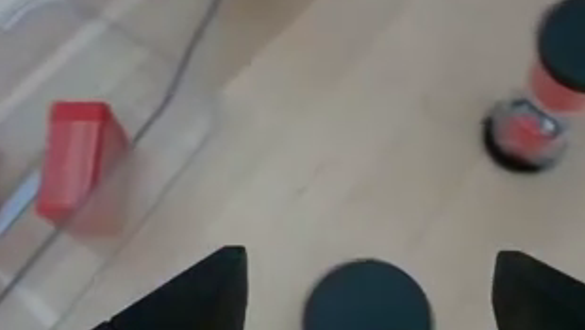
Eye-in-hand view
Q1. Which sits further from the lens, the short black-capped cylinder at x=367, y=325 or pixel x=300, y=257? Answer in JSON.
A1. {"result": "pixel x=300, y=257"}

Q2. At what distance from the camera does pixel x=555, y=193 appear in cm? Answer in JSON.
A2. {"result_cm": 33.2}

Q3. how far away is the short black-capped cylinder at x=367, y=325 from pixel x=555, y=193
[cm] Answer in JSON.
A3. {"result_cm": 17.5}

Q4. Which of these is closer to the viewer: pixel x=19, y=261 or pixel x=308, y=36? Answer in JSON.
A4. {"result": "pixel x=19, y=261"}

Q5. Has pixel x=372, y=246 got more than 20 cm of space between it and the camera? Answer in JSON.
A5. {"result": true}

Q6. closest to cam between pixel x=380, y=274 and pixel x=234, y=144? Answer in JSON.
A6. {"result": "pixel x=380, y=274"}

